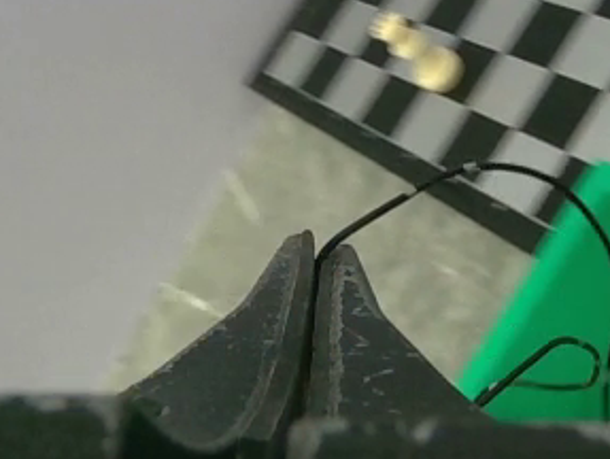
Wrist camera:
**What's the distance from my viewpoint to the surface at (445, 185)? A rough figure will do. Say it as you would aloud.**
four hundred thirty-six millimetres

**Who's farther from the camera here, the surface at (532, 298) or the surface at (266, 13)?**
the surface at (266, 13)

**What's the depth to the surface at (315, 217)? A rough figure will do. Say it as you would aloud.**
five hundred twenty-five millimetres

**Can you tell how far the surface at (373, 77) is from the camera? A rough figure will do. Say it as you would aloud.**
five hundred six millimetres

